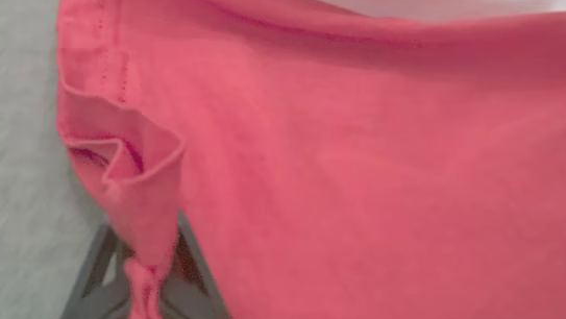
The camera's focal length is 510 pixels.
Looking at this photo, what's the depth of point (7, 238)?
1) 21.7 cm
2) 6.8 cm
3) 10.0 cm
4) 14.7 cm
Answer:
3
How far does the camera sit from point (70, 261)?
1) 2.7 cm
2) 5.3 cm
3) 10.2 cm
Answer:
3
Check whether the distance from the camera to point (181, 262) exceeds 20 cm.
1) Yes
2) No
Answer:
2
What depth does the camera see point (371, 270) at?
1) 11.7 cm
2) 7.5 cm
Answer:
1
